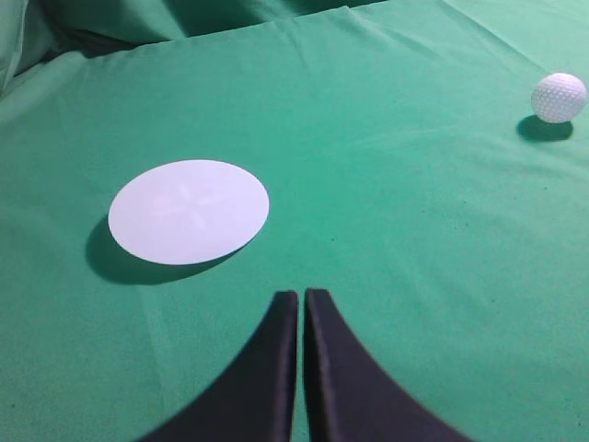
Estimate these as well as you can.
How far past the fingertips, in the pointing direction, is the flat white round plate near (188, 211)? Roughly 216 millimeters
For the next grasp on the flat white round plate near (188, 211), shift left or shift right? Left
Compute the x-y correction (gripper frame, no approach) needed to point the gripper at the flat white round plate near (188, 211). Left by 84 millimeters, down by 54 millimeters
